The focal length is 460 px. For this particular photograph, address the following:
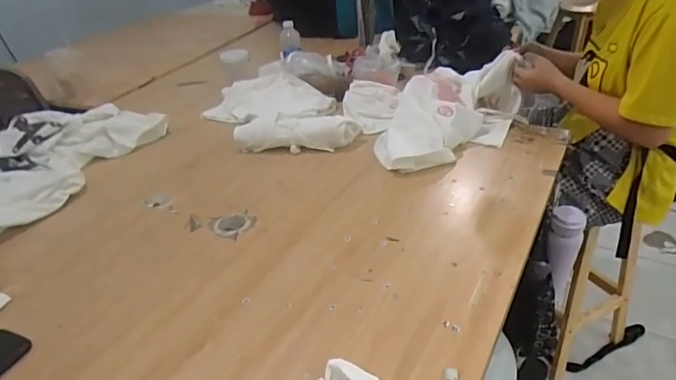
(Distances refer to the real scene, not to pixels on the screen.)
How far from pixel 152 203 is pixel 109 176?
17.5cm

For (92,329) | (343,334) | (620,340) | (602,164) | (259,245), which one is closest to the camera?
(343,334)

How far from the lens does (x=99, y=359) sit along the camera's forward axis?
0.635m

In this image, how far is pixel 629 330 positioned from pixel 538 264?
0.832 m

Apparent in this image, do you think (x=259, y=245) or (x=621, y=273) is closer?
(x=259, y=245)

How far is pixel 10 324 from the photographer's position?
0.710 meters

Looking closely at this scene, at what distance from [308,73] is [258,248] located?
671 millimetres

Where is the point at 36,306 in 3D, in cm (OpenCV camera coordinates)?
(-47.8, 18.5, 73.7)

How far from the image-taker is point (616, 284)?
1.335 m

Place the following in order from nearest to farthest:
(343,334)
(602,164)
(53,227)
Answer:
1. (343,334)
2. (53,227)
3. (602,164)

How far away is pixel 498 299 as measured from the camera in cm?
64.2

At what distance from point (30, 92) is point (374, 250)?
4.099 feet

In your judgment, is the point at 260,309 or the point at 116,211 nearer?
the point at 260,309

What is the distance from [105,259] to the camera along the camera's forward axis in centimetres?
82.6

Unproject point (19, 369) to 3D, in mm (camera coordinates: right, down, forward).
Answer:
(-429, 243, 624)

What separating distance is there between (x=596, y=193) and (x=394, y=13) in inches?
35.12

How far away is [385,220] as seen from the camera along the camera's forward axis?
0.826 meters

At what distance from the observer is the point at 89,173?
1.037 metres

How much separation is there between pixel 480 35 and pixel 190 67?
91.4 cm

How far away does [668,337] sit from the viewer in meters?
1.475

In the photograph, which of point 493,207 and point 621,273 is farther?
point 621,273

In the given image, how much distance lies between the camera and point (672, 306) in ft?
5.210

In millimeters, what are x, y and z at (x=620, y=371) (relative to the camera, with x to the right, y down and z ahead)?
(870, 558, 1380)
